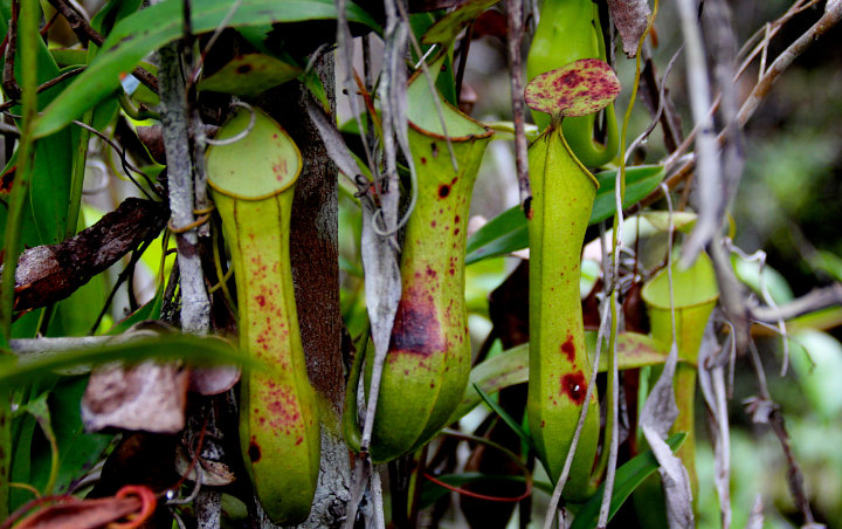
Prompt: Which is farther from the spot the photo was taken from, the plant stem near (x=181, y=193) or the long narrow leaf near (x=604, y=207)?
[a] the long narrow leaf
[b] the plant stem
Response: [a] the long narrow leaf

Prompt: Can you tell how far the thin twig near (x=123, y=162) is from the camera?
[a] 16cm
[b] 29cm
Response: [b] 29cm

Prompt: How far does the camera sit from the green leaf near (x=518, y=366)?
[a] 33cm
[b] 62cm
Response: [a] 33cm

